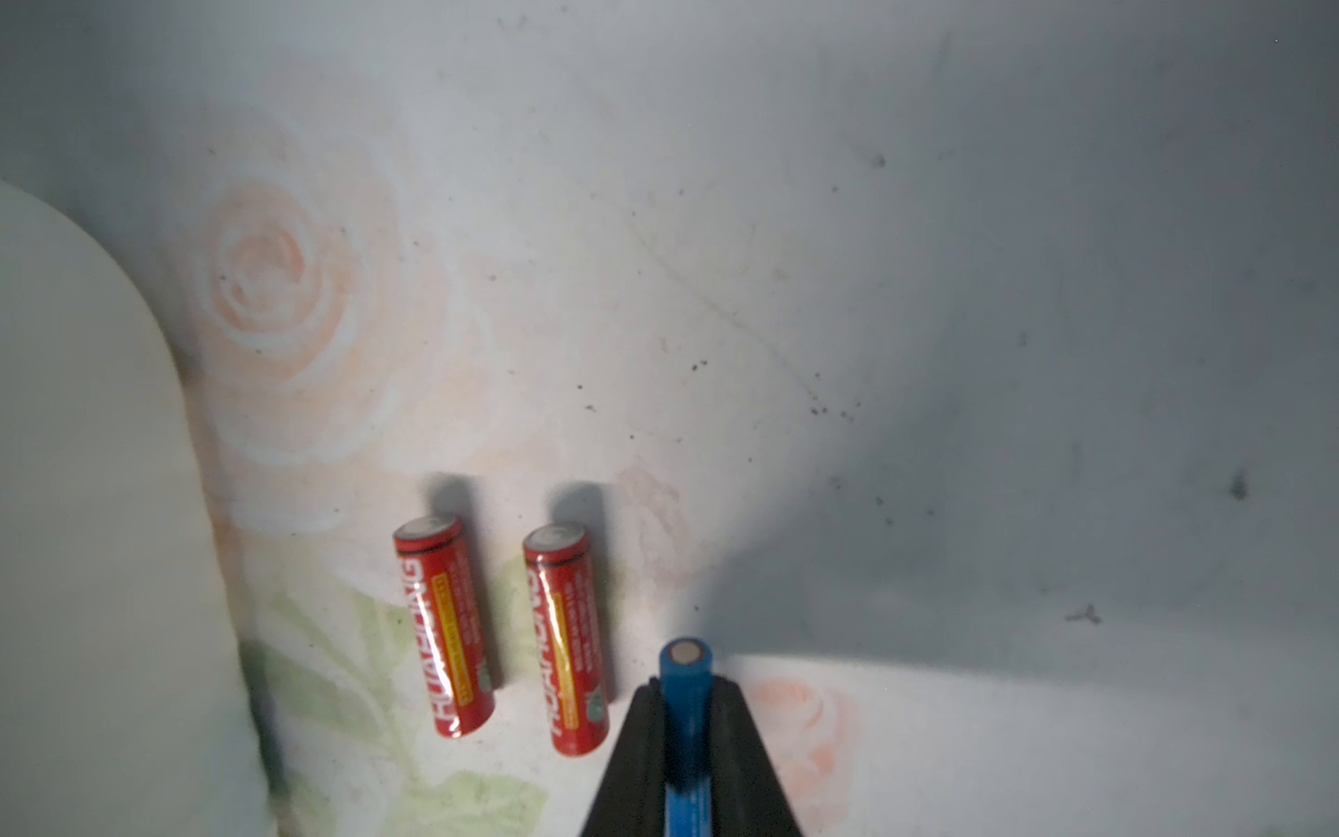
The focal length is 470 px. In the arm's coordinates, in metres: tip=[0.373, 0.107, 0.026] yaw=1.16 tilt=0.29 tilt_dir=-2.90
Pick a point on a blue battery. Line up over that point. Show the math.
Blue battery: pixel (683, 662)
Spot straight below the gripper: (673, 696)
Gap right in the picture ≈ 0.003 m
Gap up in the picture ≈ 0.010 m
Picture right, in the arm's axes = (cos(yaw), sin(yaw)) = (cos(1.16), sin(1.16)) = (0.399, 0.917)
Picture up, in the arm's axes = (-sin(yaw), cos(yaw)) = (-0.917, 0.399)
Move = gap right × picture right + gap up × picture up = 0.003 × (0.399, 0.917) + 0.010 × (-0.917, 0.399) = (-0.008, 0.007) m
Target = tip + move = (0.373, 0.107) + (-0.008, 0.007) = (0.365, 0.114) m
Length of the move = √((-0.008)² + 0.007²) = 0.011 m
Already lined up (within 0.02 m)? 0.011 < 0.02, so yes
